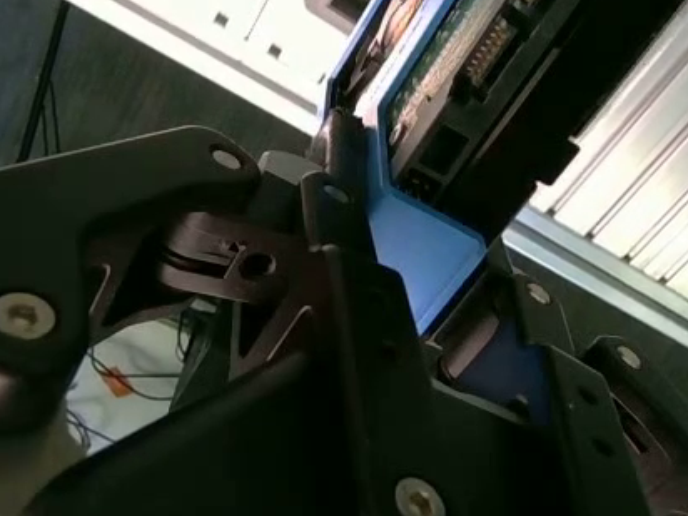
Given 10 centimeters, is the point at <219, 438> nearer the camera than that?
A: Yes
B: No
A
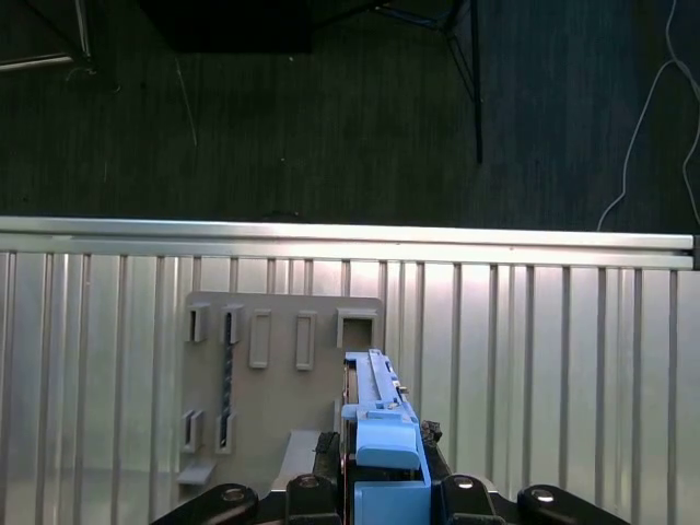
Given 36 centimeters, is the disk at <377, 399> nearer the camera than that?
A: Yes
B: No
A
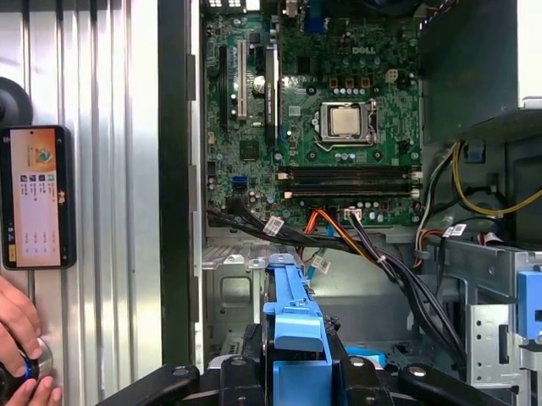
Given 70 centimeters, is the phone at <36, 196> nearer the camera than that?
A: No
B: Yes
B
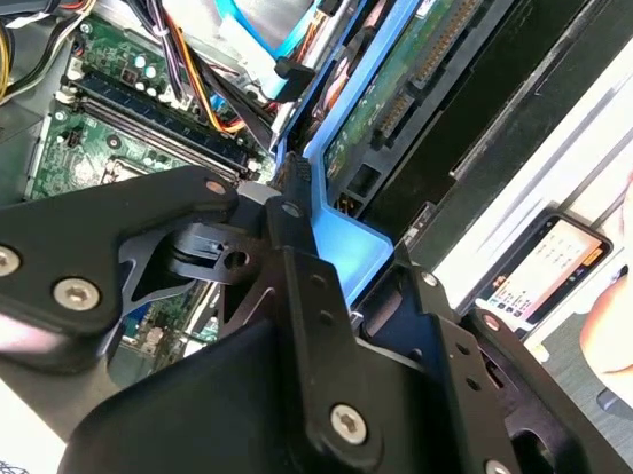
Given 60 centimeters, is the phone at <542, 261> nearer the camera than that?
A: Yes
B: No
A
